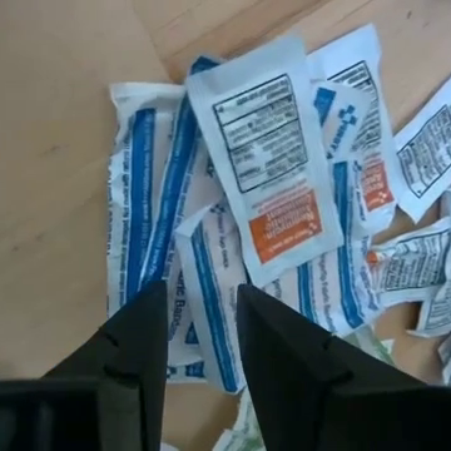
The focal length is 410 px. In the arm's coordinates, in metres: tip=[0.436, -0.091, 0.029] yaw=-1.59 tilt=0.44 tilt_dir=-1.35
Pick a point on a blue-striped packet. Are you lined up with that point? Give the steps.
Blue-striped packet: at (148, 213)
Spot straight below the gripper: (201, 294)
Error right in the image ≈ -0.013 m
Error up in the image ≈ 0.023 m
Image right, in the arm's axes = (cos(yaw), sin(yaw)) = (cos(-1.59), sin(-1.59)) = (-0.019, -1.000)
Image up, in the arm's axes = (-sin(yaw), cos(yaw)) = (1.000, -0.019)
Move = error right × image right + error up × image up = -0.013 × (-0.019, -1.000) + 0.023 × (1.000, -0.019) = (0.023, 0.013) m
Goal = tip + move = (0.436, -0.091) + (0.023, 0.013) = (0.459, -0.078) m
Distance to move = √(0.023² + 0.013²) = 0.026 m
Lined up (within 0.02 m)? 0.026 ≥ 0.02, so no
